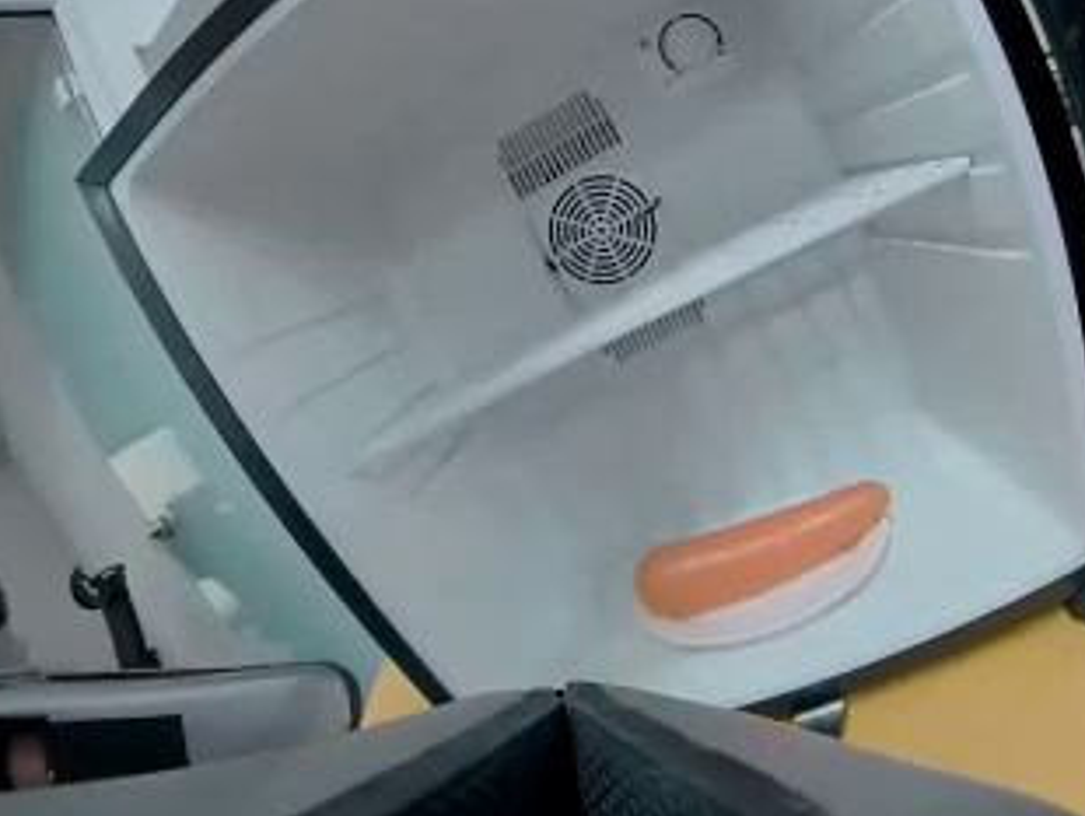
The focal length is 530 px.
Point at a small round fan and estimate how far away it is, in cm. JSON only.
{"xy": [603, 236], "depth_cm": 38.8}
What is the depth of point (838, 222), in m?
0.211
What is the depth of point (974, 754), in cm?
20.9
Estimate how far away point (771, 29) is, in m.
0.304
